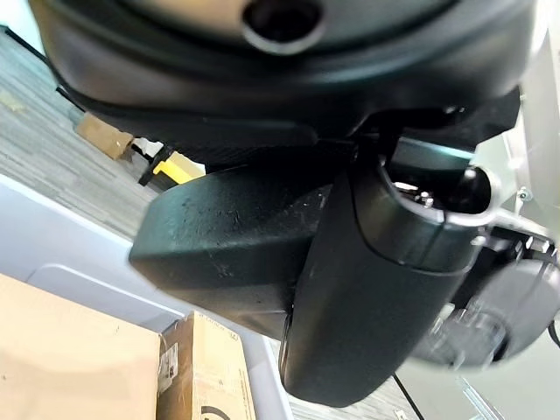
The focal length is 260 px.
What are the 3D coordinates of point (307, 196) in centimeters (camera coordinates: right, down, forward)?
(0.7, -1.0, 11.1)

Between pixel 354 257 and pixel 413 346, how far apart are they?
0.128 feet

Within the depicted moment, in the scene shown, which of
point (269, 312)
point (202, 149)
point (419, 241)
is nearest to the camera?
point (419, 241)

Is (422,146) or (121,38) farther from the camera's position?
(422,146)

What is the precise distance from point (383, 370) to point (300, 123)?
0.091 metres

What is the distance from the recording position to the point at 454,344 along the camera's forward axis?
14.5 centimetres

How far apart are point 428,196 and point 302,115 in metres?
0.045

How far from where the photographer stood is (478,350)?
14.1cm

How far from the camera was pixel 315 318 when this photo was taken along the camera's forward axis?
9.1 centimetres

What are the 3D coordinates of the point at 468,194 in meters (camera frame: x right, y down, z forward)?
(0.051, -0.008, 0.076)

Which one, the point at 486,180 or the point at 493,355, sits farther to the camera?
the point at 493,355

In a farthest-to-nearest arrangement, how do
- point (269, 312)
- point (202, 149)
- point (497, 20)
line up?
point (269, 312) → point (202, 149) → point (497, 20)

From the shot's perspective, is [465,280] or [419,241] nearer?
[419,241]

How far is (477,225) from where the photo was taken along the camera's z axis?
0.212 ft

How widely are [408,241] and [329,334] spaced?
45mm

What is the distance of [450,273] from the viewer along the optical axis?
0.224 ft

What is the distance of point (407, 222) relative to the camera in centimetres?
6.4

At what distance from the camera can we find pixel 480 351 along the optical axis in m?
0.141

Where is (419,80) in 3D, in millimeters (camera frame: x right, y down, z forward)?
(23, -26, 48)

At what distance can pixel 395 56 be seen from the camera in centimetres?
4.5

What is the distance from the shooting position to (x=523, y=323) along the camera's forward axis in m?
0.141

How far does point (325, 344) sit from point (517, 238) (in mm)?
150
